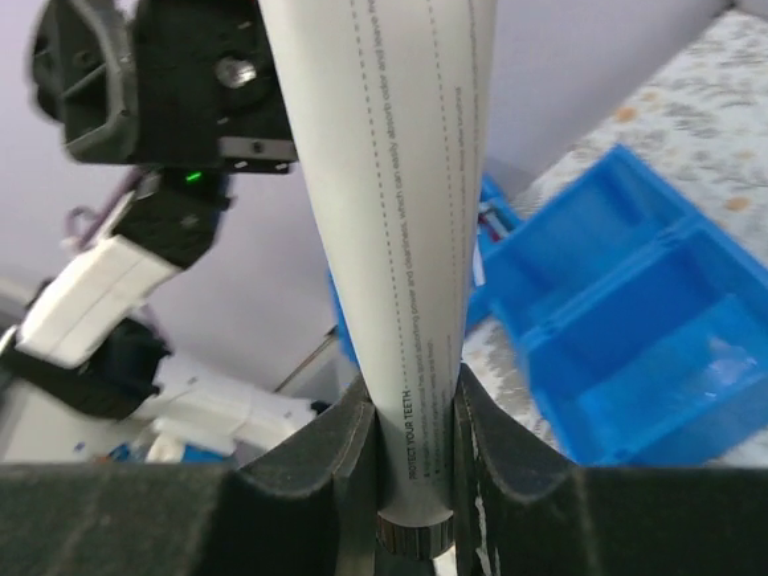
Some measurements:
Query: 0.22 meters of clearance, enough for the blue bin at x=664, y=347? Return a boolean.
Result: false
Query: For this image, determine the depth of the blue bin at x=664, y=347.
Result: 53.9 centimeters
